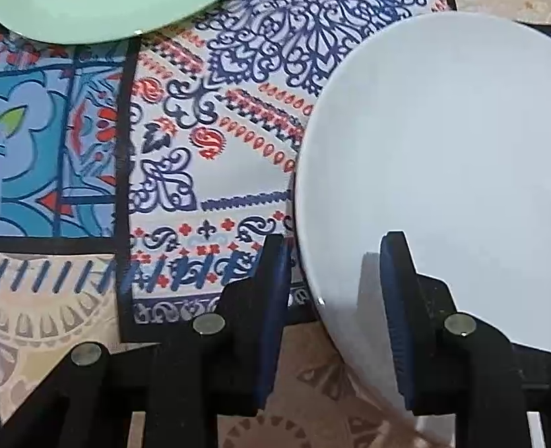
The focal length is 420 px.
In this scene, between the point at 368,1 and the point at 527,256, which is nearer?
the point at 527,256

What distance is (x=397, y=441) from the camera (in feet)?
0.430

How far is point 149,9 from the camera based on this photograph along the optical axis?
0.183 metres

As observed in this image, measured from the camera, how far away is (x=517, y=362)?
0.065 m

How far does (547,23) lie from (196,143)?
21.5 cm

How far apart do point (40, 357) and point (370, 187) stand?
0.143 metres

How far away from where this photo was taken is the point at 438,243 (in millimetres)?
137

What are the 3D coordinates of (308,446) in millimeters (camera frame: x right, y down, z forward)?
(8, 79, 131)

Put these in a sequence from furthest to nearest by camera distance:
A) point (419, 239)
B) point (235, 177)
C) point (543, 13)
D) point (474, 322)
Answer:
1. point (543, 13)
2. point (235, 177)
3. point (419, 239)
4. point (474, 322)

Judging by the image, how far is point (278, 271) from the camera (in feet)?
0.345

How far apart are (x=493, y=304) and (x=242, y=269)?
93 millimetres

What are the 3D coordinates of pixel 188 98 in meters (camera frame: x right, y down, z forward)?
(-0.039, -0.053, 0.173)

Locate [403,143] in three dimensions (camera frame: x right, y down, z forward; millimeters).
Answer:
(47, -29, 143)

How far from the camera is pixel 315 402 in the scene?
0.136 meters

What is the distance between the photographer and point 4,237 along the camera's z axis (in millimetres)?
150

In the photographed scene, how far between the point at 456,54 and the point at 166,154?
130 mm

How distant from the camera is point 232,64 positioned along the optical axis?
0.179 m

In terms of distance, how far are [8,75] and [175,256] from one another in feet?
0.419

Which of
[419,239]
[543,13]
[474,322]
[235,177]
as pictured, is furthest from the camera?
[543,13]

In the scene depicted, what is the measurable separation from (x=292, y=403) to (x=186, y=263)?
0.211ft

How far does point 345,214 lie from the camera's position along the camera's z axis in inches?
5.18

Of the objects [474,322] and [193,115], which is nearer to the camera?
[474,322]

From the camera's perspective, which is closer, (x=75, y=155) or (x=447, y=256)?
(x=447, y=256)
